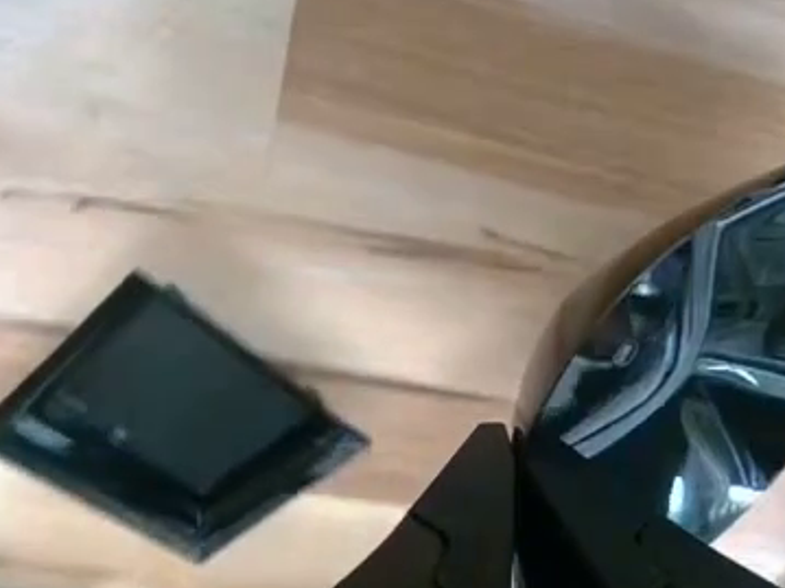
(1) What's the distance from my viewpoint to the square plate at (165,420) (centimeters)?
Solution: 16.8 cm
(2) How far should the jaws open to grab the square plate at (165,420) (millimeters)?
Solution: 65 mm
